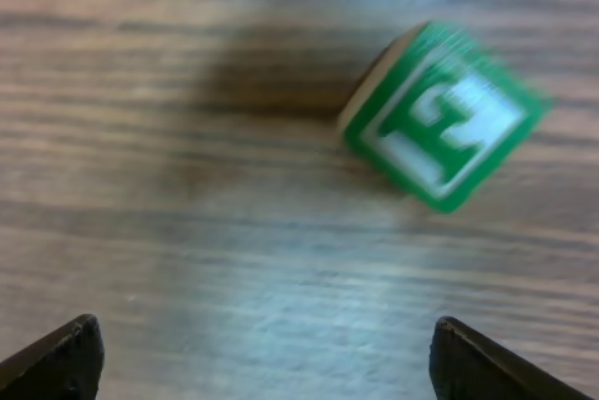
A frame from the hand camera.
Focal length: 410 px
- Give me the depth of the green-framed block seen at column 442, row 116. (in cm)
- 7.9 cm
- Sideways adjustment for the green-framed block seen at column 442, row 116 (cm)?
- right 3.5 cm
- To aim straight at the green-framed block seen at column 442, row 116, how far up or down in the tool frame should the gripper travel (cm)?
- up 5.1 cm
